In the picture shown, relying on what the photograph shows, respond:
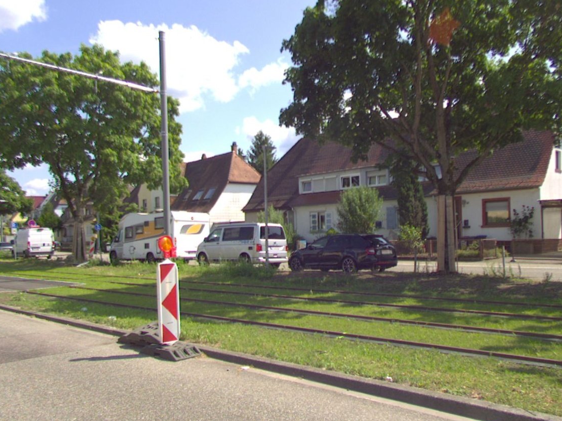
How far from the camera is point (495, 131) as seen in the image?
17602 millimetres

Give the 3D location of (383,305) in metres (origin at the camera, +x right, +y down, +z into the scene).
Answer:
(2.26, 2.03, 10.91)

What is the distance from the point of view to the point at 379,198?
32.5 metres

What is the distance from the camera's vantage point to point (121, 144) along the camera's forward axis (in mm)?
28172

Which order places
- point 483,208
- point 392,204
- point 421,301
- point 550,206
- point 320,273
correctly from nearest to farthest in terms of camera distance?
point 421,301
point 320,273
point 550,206
point 483,208
point 392,204

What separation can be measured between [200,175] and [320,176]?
66.0ft

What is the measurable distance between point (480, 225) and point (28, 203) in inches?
2017

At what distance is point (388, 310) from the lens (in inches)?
399

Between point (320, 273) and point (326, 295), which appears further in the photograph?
point (320, 273)

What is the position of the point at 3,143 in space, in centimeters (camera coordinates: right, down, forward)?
(-1618, -375, 2979)

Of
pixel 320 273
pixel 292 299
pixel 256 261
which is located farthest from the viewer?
pixel 256 261

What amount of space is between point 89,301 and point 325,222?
23.8 m

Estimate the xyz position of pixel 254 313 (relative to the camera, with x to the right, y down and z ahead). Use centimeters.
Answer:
(-55, 209, 1033)

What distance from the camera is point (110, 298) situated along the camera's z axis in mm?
14177

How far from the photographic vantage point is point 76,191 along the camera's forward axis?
1216 inches

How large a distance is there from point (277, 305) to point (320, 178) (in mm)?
26201

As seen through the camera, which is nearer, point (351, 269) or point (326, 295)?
point (326, 295)

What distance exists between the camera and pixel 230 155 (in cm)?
5083

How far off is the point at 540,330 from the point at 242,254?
14827 mm

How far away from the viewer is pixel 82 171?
29.9 m

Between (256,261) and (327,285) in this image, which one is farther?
(256,261)

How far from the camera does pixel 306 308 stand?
35.7 feet

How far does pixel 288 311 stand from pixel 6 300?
854 centimetres
